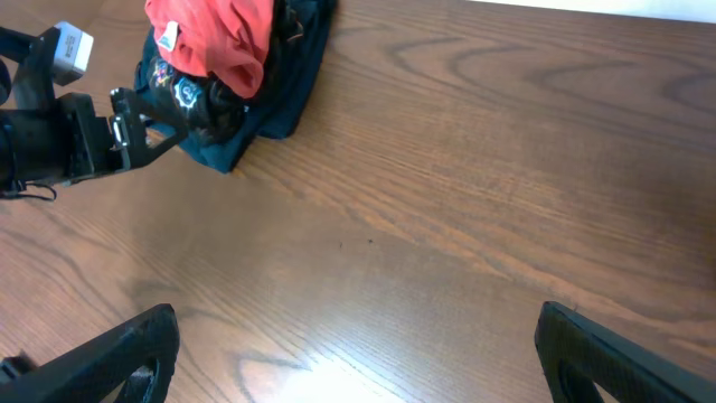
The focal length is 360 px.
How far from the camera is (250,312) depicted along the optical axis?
0.463 meters

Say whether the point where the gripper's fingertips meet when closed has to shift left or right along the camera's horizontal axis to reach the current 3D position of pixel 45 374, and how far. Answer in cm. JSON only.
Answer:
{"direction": "left", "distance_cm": 5.2}

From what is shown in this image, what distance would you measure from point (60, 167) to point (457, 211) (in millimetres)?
382

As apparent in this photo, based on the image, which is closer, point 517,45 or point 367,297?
point 367,297

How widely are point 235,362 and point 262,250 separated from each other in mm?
142

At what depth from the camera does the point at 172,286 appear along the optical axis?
512 millimetres

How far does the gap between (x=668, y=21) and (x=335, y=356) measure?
53.9 centimetres

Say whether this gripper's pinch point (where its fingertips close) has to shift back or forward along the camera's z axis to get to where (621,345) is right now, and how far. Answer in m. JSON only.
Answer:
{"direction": "back", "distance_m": 0.026}

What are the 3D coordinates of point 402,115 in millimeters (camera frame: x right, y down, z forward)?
(63, -111, 482)

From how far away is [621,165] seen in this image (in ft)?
1.256

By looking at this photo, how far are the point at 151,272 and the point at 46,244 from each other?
9.82 inches

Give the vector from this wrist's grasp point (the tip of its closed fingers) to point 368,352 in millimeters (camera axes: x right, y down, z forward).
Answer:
(16, 135, 310)

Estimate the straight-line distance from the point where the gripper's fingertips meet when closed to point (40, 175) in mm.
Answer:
312

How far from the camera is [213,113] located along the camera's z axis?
0.492 meters

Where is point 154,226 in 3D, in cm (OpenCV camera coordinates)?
(-30.7, 4.1, 55.6)

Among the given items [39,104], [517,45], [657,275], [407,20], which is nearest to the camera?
[39,104]

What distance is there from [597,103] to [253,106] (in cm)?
43.2

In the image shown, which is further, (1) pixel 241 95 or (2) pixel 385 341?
(1) pixel 241 95

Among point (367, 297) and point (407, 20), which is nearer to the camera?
point (367, 297)

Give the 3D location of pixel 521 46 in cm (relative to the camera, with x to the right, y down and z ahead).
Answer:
(21.3, -19.5, 45.8)

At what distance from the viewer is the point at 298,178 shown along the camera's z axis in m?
0.502

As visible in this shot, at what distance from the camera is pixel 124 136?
0.963 feet

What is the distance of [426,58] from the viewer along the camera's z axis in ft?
1.628

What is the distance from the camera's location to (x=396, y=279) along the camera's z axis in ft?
1.376

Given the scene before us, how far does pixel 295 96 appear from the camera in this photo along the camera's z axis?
0.519m

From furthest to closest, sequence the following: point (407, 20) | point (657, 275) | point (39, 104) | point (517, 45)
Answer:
point (407, 20), point (517, 45), point (657, 275), point (39, 104)

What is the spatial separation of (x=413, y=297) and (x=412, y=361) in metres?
0.067
